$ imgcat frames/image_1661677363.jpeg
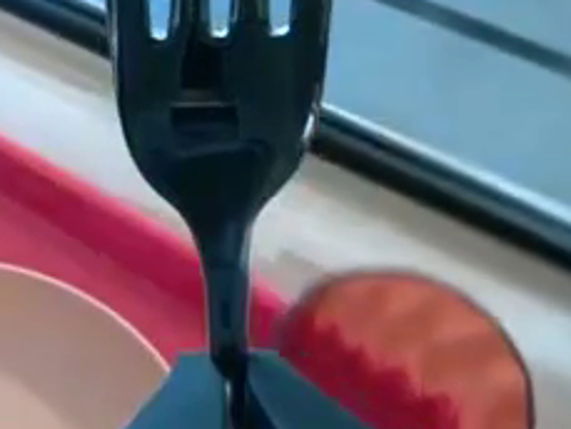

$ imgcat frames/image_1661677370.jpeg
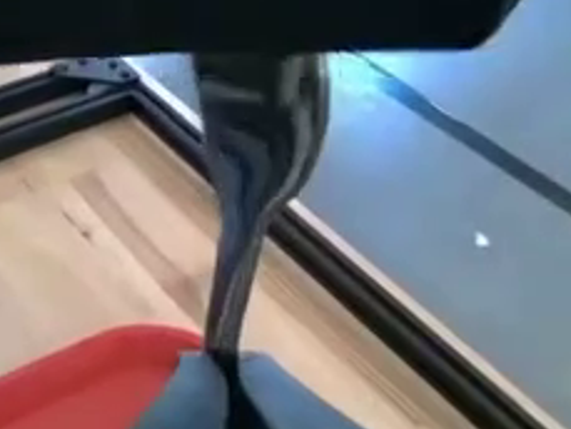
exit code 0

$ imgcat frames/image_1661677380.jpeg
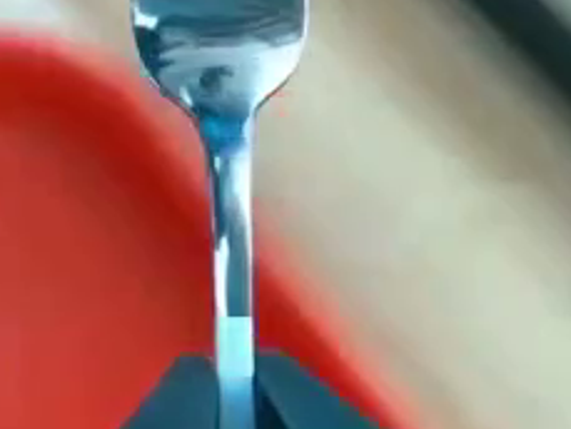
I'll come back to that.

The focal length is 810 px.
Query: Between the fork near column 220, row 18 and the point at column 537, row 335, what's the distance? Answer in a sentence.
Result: The direct distance between the fork near column 220, row 18 and the point at column 537, row 335 works out to 17.4 cm.
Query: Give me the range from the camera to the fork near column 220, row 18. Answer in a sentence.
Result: The scene depth at the fork near column 220, row 18 is 11.4 cm.
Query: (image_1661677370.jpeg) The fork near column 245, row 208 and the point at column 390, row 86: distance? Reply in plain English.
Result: Straight-line distance, the fork near column 245, row 208 to the point at column 390, row 86: 241.9 cm.
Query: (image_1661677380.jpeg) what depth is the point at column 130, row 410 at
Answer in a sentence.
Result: Measured from the camera, the point at column 130, row 410 is 23.1 cm away.
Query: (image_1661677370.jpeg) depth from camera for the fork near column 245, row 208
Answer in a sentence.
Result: Along the camera's viewing axis, the fork near column 245, row 208 is 10.6 cm out.
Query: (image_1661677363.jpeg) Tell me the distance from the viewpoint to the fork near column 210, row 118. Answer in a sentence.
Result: From the look of it, the fork near column 210, row 118 is 10.4 cm from the camera.
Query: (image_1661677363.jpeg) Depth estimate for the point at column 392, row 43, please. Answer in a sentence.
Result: From the look of it, the point at column 392, row 43 is 194.1 cm from the camera.
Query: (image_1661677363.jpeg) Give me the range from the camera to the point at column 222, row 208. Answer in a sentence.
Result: The range from the camera to the point at column 222, row 208 is 10.6 cm.
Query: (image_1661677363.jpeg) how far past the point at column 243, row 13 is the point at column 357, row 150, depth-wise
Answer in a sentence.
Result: Measured from the camera, the point at column 357, row 150 sits behind the point at column 243, row 13 by 38.2 cm.
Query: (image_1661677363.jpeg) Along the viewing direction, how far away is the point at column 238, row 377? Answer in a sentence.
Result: The scene depth at the point at column 238, row 377 is 9.7 cm.
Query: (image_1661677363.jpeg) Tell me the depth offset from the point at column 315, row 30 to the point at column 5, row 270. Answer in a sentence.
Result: The depth of the point at column 5, row 270 exceeds that of the point at column 315, row 30 by 25.8 cm.
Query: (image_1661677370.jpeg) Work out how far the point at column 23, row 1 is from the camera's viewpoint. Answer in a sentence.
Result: Measured from the camera, the point at column 23, row 1 is 9.4 cm away.
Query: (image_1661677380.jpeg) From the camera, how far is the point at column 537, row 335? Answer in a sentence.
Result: Measured from the camera, the point at column 537, row 335 is 25.3 cm away.
